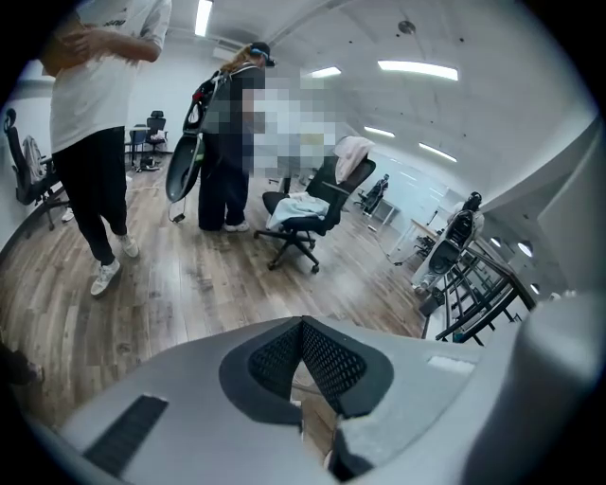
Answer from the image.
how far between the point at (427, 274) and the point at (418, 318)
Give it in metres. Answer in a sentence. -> The point at (427, 274) and the point at (418, 318) sit about 0.71 m from each other.
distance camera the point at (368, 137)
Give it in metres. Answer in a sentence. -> The range from the camera to the point at (368, 137) is 4.90 m.
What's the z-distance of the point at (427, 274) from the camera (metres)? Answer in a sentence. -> Looking through the camera, the point at (427, 274) is about 1.59 m away.
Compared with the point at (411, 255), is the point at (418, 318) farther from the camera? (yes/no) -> no
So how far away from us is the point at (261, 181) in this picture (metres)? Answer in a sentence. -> The distance from the camera to the point at (261, 181) is 3.07 m.
